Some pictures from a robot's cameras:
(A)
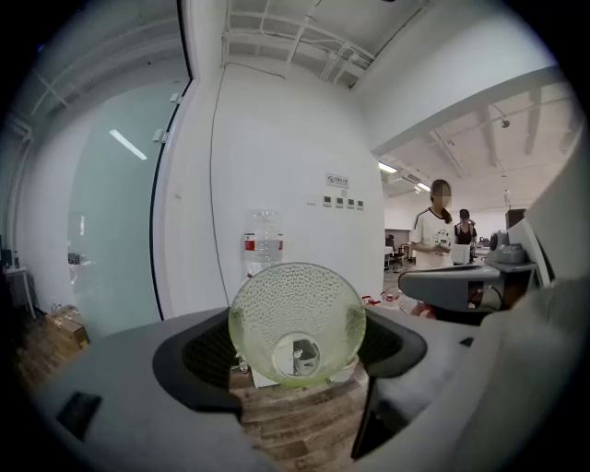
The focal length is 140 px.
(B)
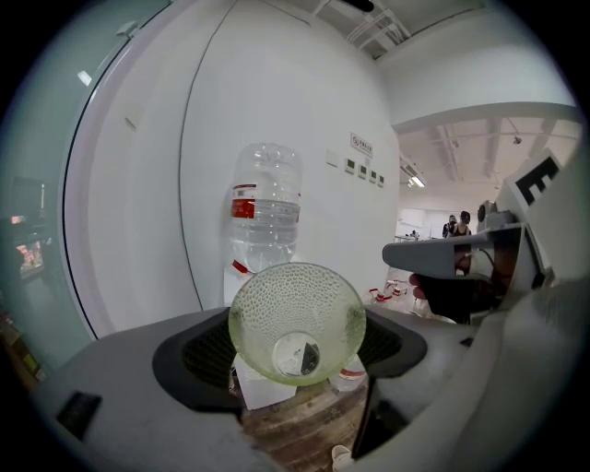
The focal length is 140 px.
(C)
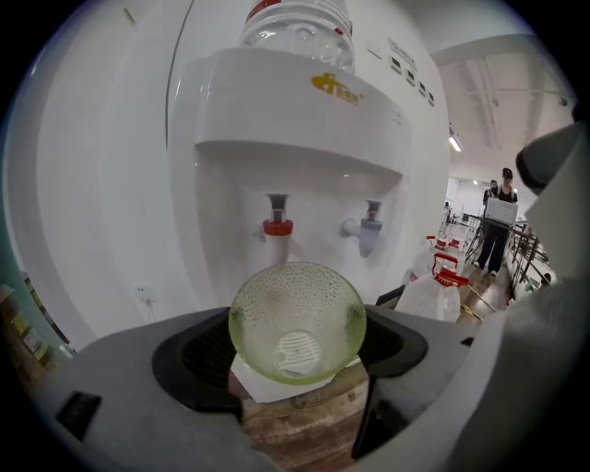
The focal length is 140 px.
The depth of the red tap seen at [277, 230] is 0.11 meters.
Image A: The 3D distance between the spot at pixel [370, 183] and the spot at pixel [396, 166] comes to 3.50 meters.
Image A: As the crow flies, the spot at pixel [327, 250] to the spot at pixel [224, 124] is 1.46 meters.
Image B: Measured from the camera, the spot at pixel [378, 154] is 1.01 meters away.
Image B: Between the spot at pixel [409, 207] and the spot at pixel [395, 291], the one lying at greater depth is the spot at pixel [409, 207].
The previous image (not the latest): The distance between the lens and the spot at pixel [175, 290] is 0.49 meters.
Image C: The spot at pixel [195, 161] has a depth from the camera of 0.10 meters.
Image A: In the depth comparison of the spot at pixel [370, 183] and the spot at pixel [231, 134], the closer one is the spot at pixel [231, 134].
